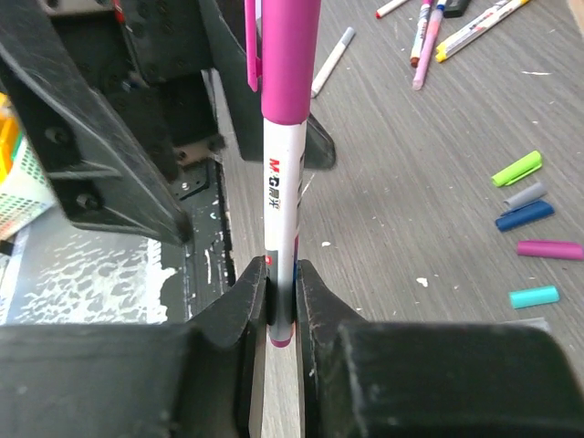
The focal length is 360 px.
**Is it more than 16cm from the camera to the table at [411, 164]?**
yep

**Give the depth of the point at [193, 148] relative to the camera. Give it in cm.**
20.5cm

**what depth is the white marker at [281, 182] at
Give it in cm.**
9.1cm

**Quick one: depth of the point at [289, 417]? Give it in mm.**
319mm

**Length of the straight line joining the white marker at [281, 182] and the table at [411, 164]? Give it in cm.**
31.6cm

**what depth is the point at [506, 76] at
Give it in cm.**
36.7cm

